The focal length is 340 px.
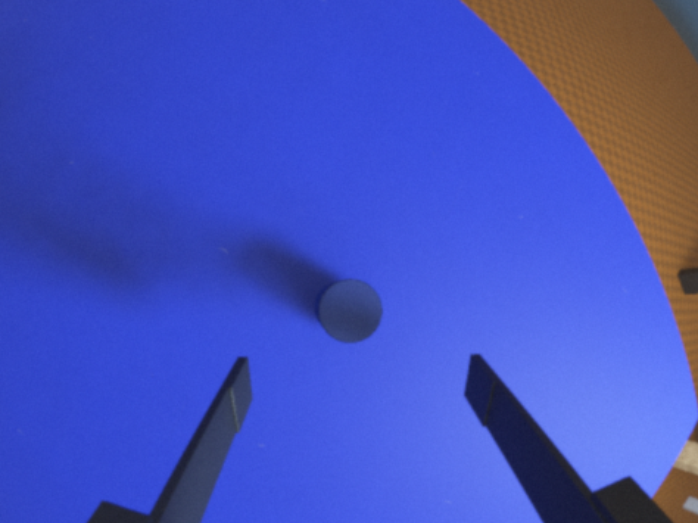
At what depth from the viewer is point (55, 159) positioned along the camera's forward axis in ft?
0.589

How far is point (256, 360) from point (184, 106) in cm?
17.5

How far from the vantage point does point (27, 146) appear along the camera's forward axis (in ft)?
0.574

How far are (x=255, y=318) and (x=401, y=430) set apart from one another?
0.117 meters

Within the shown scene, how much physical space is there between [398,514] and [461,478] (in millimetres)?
52

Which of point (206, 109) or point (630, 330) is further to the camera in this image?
point (630, 330)

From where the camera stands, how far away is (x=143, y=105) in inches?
7.65

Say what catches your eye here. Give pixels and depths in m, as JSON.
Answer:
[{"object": "cylinder", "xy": [348, 310], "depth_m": 0.161}]

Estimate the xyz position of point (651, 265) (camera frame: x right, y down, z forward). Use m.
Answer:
(0.310, 0.010, 0.253)

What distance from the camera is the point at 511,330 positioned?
220mm

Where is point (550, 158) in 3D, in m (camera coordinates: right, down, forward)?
(0.167, -0.083, 0.240)

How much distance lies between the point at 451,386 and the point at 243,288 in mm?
147

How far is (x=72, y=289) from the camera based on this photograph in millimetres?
176

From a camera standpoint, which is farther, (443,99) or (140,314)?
(443,99)

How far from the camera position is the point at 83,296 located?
0.177 meters

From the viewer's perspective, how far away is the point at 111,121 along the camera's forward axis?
0.621 feet

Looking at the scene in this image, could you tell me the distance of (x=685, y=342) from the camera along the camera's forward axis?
1308mm

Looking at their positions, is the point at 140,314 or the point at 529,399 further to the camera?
the point at 529,399
